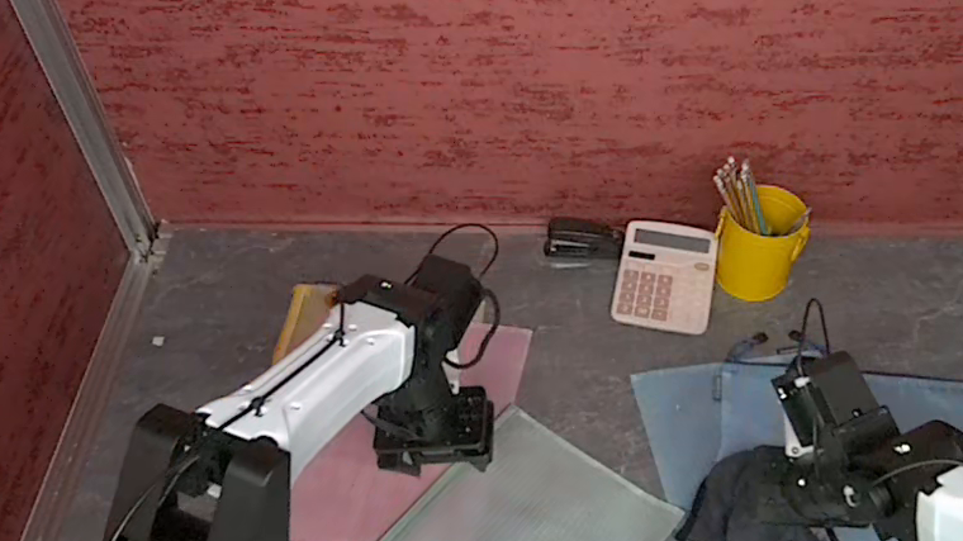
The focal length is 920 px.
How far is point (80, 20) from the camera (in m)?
1.021
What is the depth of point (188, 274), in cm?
118.6
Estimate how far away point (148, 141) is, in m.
1.162
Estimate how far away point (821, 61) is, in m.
1.055
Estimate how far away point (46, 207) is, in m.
1.043
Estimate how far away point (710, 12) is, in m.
1.002
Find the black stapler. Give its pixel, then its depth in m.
(568, 242), 1.205 m
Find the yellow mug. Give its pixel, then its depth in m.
(754, 262), 1.123 m
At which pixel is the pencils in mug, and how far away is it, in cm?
(736, 184), 105.6 cm
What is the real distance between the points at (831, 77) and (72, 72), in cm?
87.7
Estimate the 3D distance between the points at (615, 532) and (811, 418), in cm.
32.7
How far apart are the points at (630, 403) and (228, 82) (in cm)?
60.7
